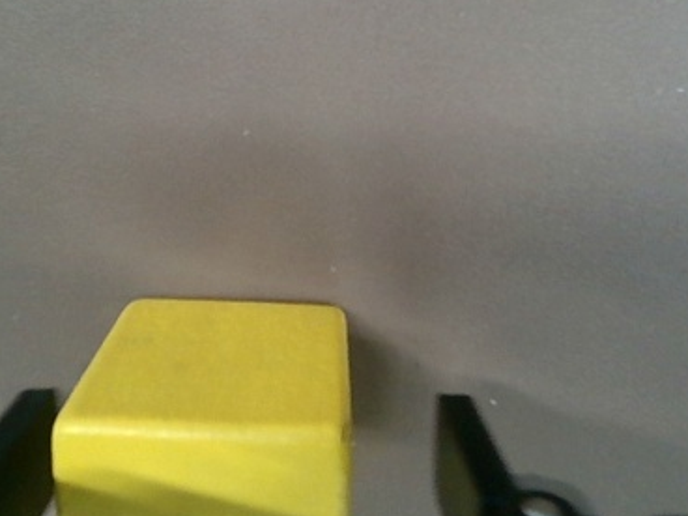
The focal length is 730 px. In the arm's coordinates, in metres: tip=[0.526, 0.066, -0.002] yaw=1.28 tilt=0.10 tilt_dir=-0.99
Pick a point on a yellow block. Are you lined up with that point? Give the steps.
Yellow block: at (206, 434)
Spot straight below the gripper: (254, 419)
Offset right in the picture: about -0.003 m
Offset up in the picture: about 0.022 m (measured parallel to the ground, though from here the point appears below the landing spot)
Picture right, in the arm's axes = (cos(yaw), sin(yaw)) = (cos(1.28), sin(1.28)) = (0.287, 0.958)
Picture up, in the arm's axes = (-sin(yaw), cos(yaw)) = (-0.958, 0.287)
Move = offset right * picture right + offset up * picture up = -0.003 * (0.287, 0.958) + 0.022 * (-0.958, 0.287) = (-0.022, 0.003) m
New position = tip + move = (0.526, 0.066) + (-0.022, 0.003) = (0.504, 0.069) m
Length of the move = sqrt((-0.022)^2 + 0.003^2) = 0.022 m
Lined up (within 0.02 m)? 0.022 >= 0.02, so no
